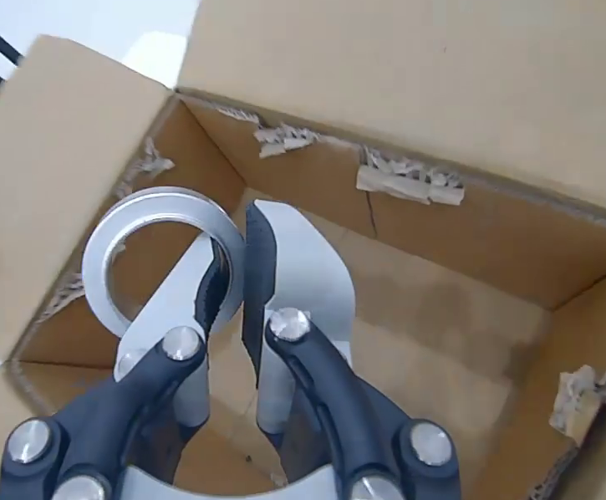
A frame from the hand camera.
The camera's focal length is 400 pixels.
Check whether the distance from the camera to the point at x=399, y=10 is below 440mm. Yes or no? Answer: yes
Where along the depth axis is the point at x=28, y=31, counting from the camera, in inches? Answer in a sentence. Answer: From where the picture was taken, the point at x=28, y=31 is about 67.1in away.
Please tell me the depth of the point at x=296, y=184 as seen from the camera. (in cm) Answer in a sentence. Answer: The point at x=296, y=184 sits 34.8cm from the camera.
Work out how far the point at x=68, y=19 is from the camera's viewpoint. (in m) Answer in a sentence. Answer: The estimated depth of the point at x=68, y=19 from the camera is 1.648m.
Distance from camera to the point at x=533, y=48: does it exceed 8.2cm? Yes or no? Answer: yes
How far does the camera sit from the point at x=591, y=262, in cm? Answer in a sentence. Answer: From the viewpoint of this photo, the point at x=591, y=262 is 22.9cm away.
